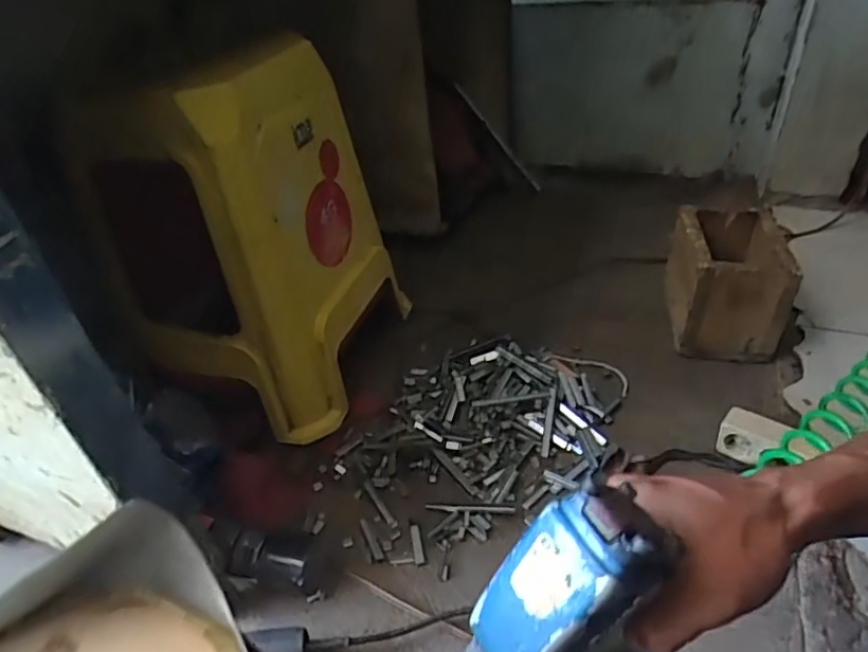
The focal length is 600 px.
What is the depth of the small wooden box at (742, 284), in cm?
97.5
